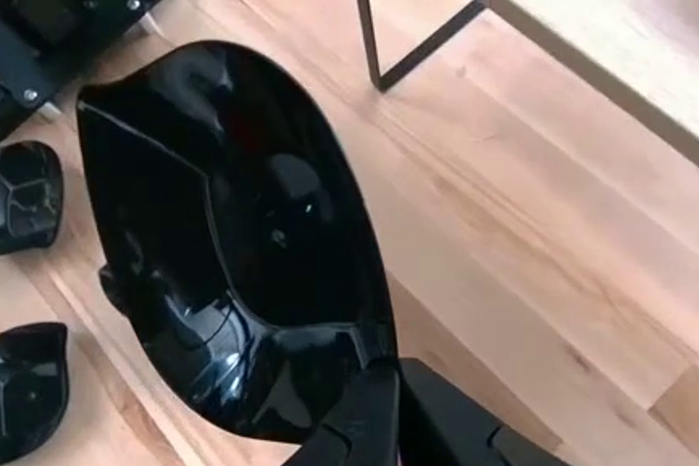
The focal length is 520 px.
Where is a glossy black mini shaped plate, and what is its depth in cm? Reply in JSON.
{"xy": [7, 400], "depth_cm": 33.5}
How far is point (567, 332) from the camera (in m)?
0.307
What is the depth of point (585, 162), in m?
0.332
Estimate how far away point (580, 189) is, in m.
0.328
